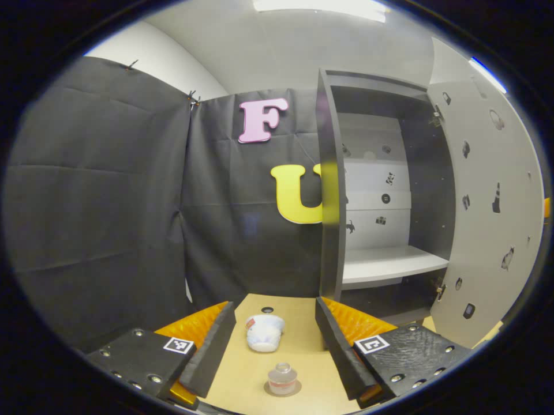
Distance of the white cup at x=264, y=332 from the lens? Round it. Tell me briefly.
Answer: Somewhere near 18 inches.
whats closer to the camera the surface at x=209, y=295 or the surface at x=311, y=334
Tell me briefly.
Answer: That's the surface at x=311, y=334.
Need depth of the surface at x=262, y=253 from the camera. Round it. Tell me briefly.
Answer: 35 inches from the camera.
